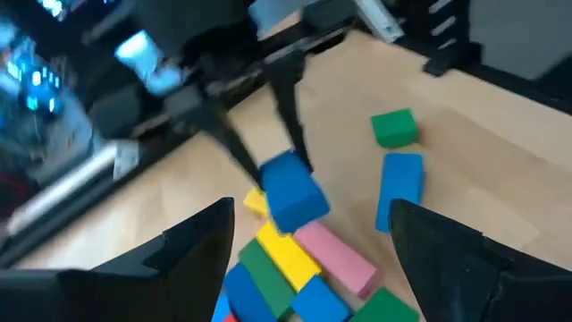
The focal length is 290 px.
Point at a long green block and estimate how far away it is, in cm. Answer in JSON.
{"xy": [277, 291], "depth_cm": 22.4}
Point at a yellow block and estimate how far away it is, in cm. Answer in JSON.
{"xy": [298, 267], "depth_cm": 22.6}
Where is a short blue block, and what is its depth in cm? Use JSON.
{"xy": [251, 309], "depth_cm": 22.4}
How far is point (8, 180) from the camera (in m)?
2.73
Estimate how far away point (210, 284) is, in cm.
8.2
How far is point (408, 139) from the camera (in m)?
0.26
